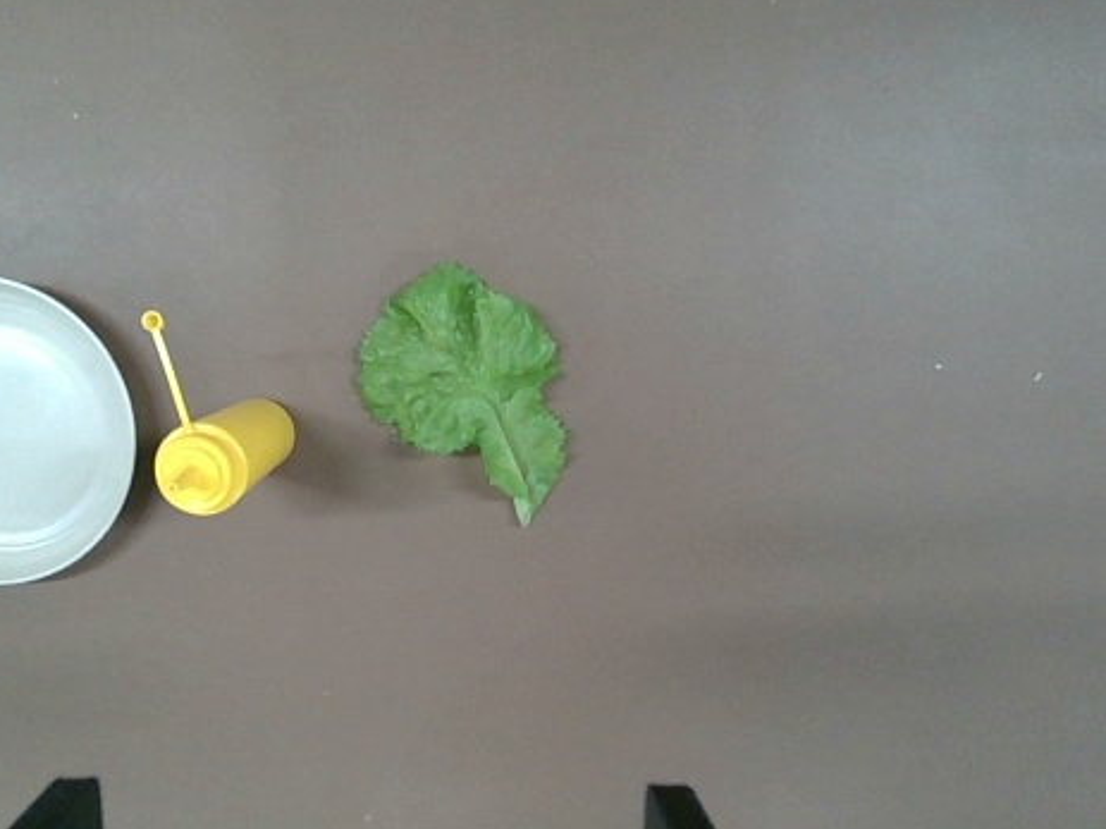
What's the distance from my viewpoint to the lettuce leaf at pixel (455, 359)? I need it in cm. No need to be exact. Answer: 58
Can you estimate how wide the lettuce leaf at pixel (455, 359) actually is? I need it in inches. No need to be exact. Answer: 6
